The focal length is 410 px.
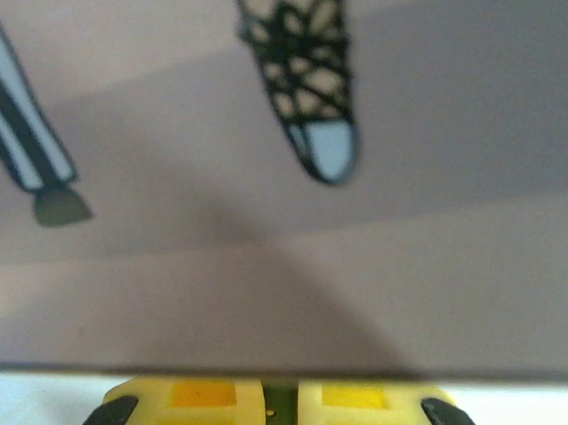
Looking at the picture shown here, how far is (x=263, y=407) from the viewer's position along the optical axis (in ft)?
0.204

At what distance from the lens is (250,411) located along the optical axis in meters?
0.060

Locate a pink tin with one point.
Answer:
(257, 270)

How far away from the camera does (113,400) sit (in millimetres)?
62

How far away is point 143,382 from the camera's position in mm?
68

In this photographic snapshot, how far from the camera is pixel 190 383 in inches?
2.78

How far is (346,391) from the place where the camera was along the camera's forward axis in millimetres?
73

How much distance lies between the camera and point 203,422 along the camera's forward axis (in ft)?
0.194

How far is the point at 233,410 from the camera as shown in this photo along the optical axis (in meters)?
0.061
